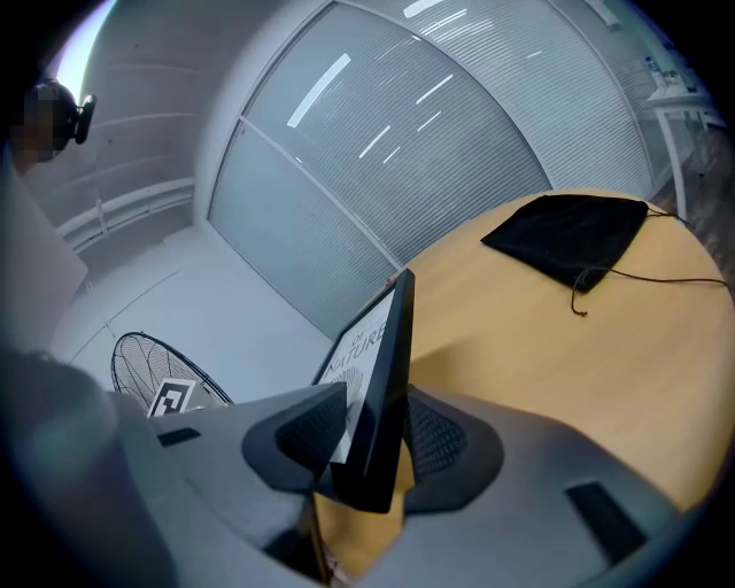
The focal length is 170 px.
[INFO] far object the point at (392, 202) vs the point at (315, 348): point at (315, 348)
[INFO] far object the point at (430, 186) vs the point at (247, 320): point at (247, 320)
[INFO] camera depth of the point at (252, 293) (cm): 159
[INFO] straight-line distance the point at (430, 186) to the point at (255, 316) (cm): 181
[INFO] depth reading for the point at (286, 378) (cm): 148
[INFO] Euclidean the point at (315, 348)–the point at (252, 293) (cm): 88
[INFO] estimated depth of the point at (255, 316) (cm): 153
